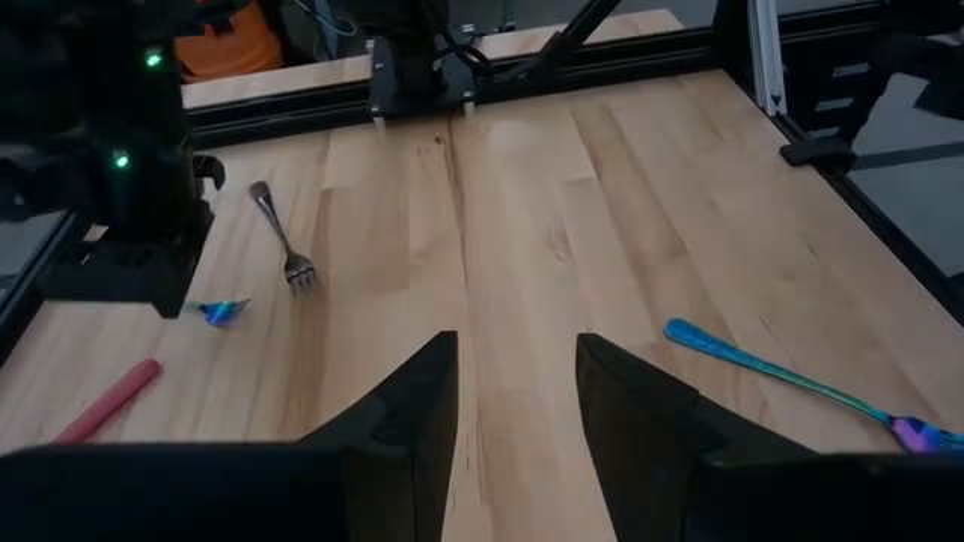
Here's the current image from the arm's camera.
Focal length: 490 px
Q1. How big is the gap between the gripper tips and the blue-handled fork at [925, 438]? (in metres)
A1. 0.306m

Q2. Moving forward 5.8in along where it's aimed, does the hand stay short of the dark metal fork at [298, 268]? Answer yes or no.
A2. yes

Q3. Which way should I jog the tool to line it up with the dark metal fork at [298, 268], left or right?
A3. left

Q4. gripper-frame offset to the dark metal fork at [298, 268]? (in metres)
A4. left: 0.175m / down: 0.085m / forward: 0.307m

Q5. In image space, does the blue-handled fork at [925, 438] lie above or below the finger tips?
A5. below

